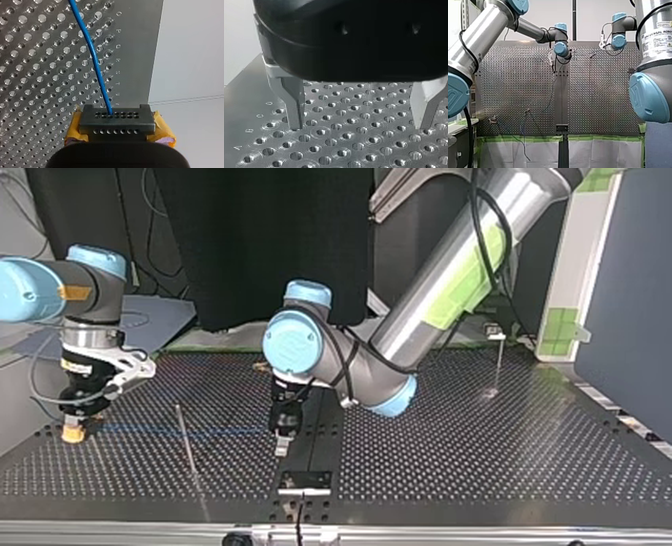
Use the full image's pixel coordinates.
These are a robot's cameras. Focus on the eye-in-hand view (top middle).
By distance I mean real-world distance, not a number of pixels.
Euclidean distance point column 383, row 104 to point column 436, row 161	0.076 m
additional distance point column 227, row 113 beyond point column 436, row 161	0.042 m
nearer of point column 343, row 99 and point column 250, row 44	point column 343, row 99
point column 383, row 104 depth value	0.278 m
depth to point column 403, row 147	0.228 m
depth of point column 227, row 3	1.368 m
